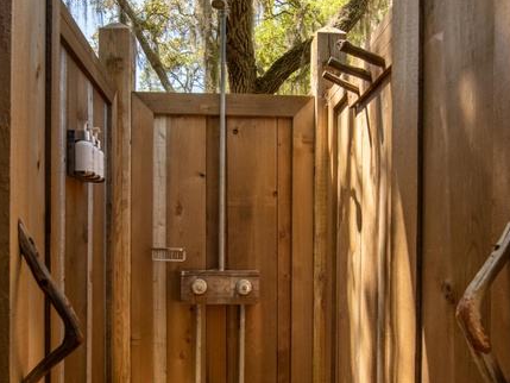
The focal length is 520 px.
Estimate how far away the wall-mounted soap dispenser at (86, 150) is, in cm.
166.2
